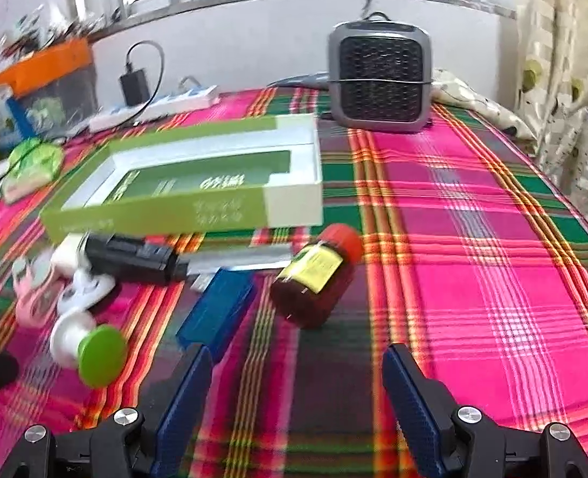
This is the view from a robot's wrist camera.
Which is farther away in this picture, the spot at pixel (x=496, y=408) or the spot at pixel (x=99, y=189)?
The spot at pixel (x=99, y=189).
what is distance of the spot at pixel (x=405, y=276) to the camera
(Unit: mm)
Approximately 187 mm.
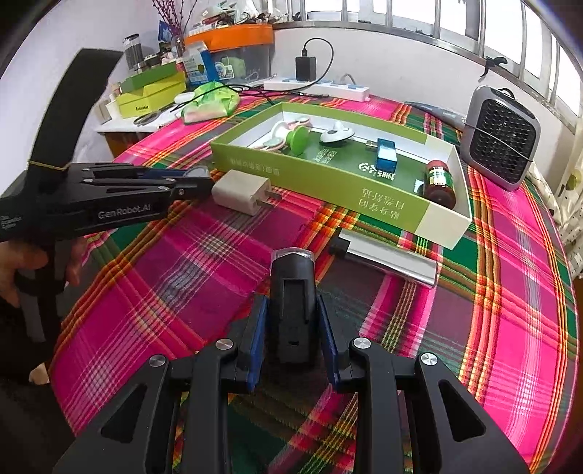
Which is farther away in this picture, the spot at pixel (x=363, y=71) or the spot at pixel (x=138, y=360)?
The spot at pixel (x=363, y=71).
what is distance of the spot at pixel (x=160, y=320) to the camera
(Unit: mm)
Approximately 124 mm.
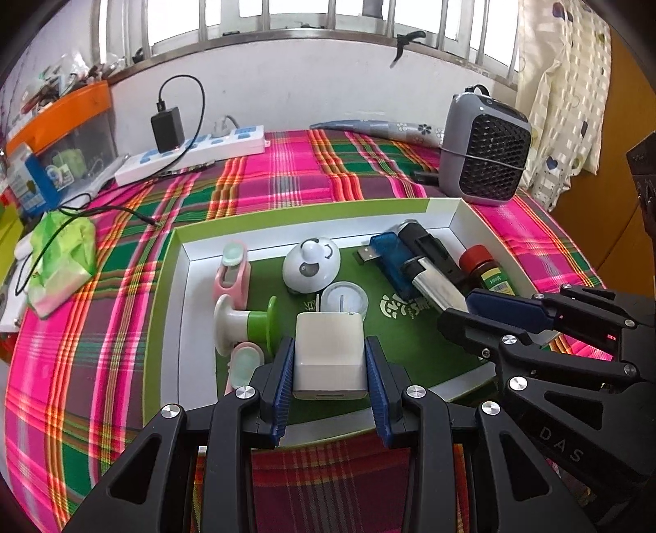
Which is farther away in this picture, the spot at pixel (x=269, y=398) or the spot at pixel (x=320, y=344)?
The spot at pixel (x=320, y=344).
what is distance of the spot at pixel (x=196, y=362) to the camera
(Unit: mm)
Approximately 129 mm.
